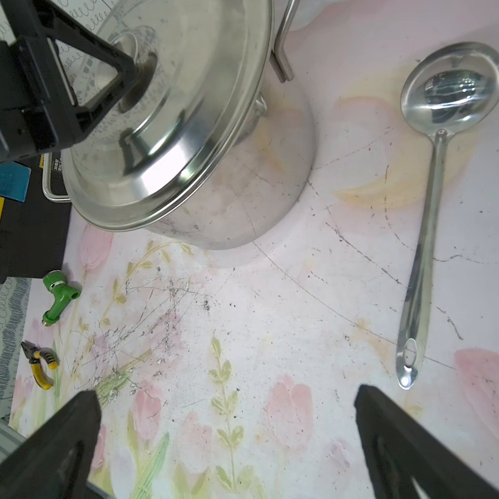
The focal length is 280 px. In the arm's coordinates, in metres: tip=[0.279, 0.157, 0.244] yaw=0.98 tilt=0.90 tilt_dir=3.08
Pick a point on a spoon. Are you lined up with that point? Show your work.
Spoon: at (453, 87)
Going straight down, the gripper lands at: (347, 355)
Offset right in the picture ≈ 0.117 m
Offset up in the picture ≈ 0.211 m
Picture right, in the arm's axes = (cos(yaw), sin(yaw)) = (cos(0.98), sin(0.98)) = (0.557, 0.830)
Picture up, in the arm's axes = (-sin(yaw), cos(yaw)) = (-0.830, 0.557)
Move = offset right · picture right + offset up · picture up = 0.117 · (0.557, 0.830) + 0.211 · (-0.830, 0.557) = (-0.110, 0.215) m
New position = tip + move = (0.279, 0.157) + (-0.110, 0.215) = (0.169, 0.372) m
Distance to move = √((-0.110)² + 0.215²) = 0.242 m
Lined up (within 0.02 m)? 0.242 ≥ 0.02, so no
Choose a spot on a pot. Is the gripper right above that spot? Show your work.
Pot: at (193, 161)
Going straight down, the gripper lands at: (347, 355)
Offset right in the picture ≈ -0.065 m
Offset up in the picture ≈ 0.136 m
Picture right, in the arm's axes = (cos(yaw), sin(yaw)) = (cos(0.98), sin(0.98)) = (0.557, 0.830)
Picture up, in the arm's axes = (-sin(yaw), cos(yaw)) = (-0.830, 0.557)
Move = offset right · picture right + offset up · picture up = -0.065 · (0.557, 0.830) + 0.136 · (-0.830, 0.557) = (-0.149, 0.022) m
New position = tip + move = (0.279, 0.157) + (-0.149, 0.022) = (0.130, 0.179) m
Distance to move = √((-0.149)² + 0.022²) = 0.151 m
Lined up (within 0.02 m)? 0.151 ≥ 0.02, so no
